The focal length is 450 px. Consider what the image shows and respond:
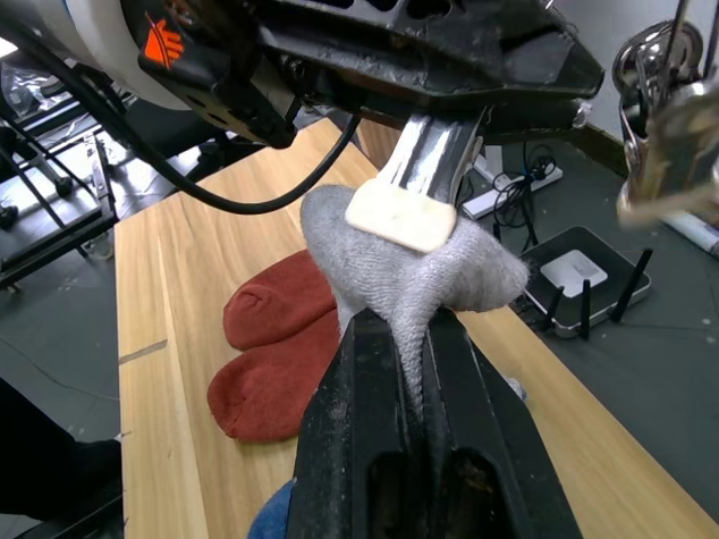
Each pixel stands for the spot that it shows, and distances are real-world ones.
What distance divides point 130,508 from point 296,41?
30.9cm

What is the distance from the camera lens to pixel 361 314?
82 millimetres

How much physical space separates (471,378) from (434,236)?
2.9 cm

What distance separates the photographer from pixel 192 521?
0.888 feet

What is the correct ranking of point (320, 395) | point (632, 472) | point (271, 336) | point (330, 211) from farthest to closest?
1. point (271, 336)
2. point (632, 472)
3. point (330, 211)
4. point (320, 395)

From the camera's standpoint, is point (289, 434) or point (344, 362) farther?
point (289, 434)

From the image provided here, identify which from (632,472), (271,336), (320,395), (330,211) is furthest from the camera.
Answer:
(271,336)

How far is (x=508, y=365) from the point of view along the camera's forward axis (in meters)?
0.306

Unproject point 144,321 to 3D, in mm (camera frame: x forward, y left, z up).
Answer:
(399, 195, -48)

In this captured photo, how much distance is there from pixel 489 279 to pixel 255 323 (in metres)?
0.301

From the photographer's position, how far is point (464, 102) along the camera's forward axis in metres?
0.088

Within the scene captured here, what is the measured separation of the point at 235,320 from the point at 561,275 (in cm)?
85.7

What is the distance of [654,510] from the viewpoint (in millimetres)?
237

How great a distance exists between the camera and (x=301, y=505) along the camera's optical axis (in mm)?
55

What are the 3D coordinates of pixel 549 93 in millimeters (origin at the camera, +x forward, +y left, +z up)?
(86, -37, 34)

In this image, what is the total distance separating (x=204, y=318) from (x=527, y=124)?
350 millimetres

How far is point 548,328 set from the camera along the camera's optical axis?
98.3cm

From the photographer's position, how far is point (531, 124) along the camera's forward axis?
10.0cm

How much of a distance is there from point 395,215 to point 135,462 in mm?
310

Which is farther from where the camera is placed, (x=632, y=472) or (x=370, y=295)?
(x=632, y=472)

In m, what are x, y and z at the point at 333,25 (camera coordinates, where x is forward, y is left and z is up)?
(0.093, 0.005, 0.051)

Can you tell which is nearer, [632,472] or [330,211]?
[330,211]

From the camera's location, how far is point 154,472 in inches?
11.75
